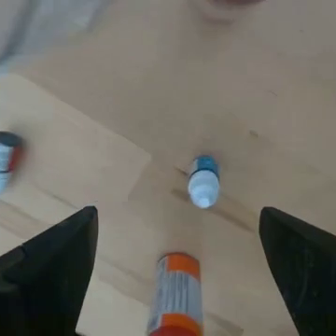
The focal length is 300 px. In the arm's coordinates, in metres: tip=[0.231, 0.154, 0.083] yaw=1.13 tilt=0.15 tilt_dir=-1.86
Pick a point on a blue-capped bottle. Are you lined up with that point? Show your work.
Blue-capped bottle: at (203, 181)
Spot straight below the gripper: (195, 141)
Error right in the image ~ 0.006 m
Error up in the image ~ -0.016 m
Image right, in the arm's axes = (cos(yaw), sin(yaw)) = (cos(1.13), sin(1.13)) = (0.427, 0.904)
Image up, in the arm's axes = (-sin(yaw), cos(yaw)) = (-0.904, 0.427)
Move = error right * image right + error up * image up = 0.006 * (0.427, 0.904) + (-0.016) * (-0.904, 0.427) = (0.017, -0.001) m
Target = tip + move = (0.231, 0.154) + (0.017, -0.001) = (0.248, 0.153) m
Distance to move = sqrt(0.017**2 + (-0.001)**2) = 0.017 m
Lined up (within 0.02 m)? 0.017 < 0.02, so yes
